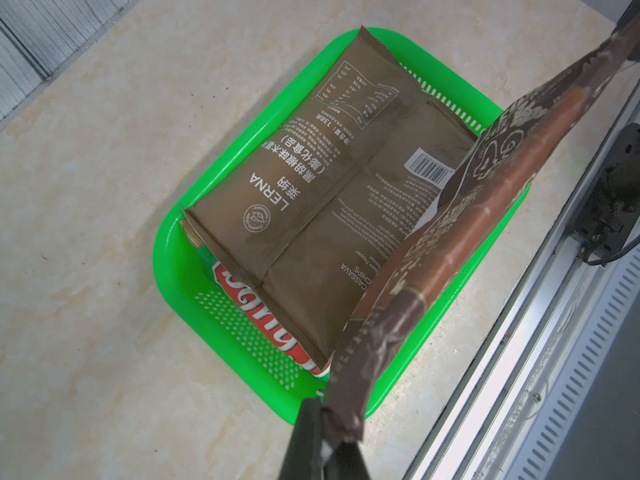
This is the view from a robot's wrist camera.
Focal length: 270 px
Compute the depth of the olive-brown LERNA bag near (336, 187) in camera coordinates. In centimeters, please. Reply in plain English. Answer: The camera is separated from the olive-brown LERNA bag near (336, 187) by 26 centimeters.
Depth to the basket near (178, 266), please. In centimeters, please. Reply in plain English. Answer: The camera sees the basket near (178, 266) at a depth of 26 centimeters.
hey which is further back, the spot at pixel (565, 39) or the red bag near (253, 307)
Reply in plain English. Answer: Of the spot at pixel (565, 39) and the red bag near (253, 307), the one sitting further away is the spot at pixel (565, 39).
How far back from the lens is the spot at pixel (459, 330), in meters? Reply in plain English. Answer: The distance from the camera to the spot at pixel (459, 330) is 0.35 meters.
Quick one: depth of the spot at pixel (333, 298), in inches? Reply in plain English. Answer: From where the picture was taken, the spot at pixel (333, 298) is about 9 inches away.
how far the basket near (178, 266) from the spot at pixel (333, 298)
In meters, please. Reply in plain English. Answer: As the crow flies, the basket near (178, 266) to the spot at pixel (333, 298) is 0.16 meters.
